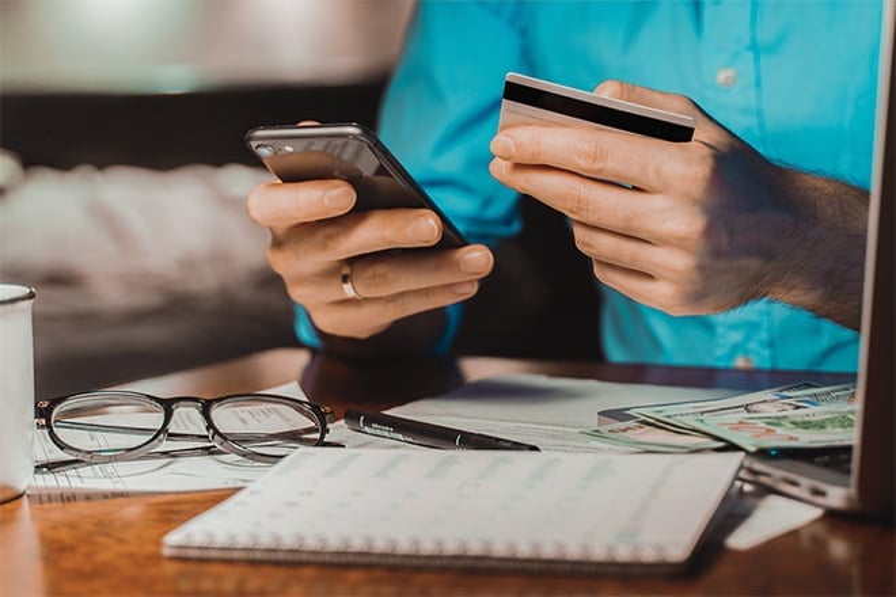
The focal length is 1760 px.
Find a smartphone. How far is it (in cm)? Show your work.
Location: (346, 166)
Edge pixels: (257, 128), (466, 242)
Apparent span = √((466 − 257)² + (242 − 128)²) = 238 px
True span ≈ 12.0 cm
Distance from the camera = focal length × true span / apparent span = 1760 × 12.0 / 238 = 88.7 cm
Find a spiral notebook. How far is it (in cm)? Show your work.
Location: (469, 509)
Edge pixels: (163, 542), (721, 501)
Apparent span = √((721 − 163)² + (542 − 501)²) = 560 px
True span ≈ 20.9 cm
Distance from the camera = focal length × true span / apparent span = 1760 × 20.9 / 560 = 65.7 cm
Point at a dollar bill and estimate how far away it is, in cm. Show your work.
Location: (769, 415)
Edge pixels: (633, 413), (853, 415)
Apparent span = √((853 − 633)² + (415 − 413)²) = 220 px
True span ≈ 9.9 cm
Distance from the camera = focal length × true span / apparent span = 1760 × 9.9 / 220 = 79.2 cm
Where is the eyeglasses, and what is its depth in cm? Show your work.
Location: (155, 418)
Edge pixels: (38, 426), (331, 421)
Apparent span = √((331 − 38)² + (426 − 421)²) = 293 px
True span ≈ 13.7 cm
Distance from the camera = focal length × true span / apparent span = 1760 × 13.7 / 293 = 82.3 cm
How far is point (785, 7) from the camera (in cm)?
121.4
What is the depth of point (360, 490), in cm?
68.0
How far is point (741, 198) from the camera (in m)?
0.876
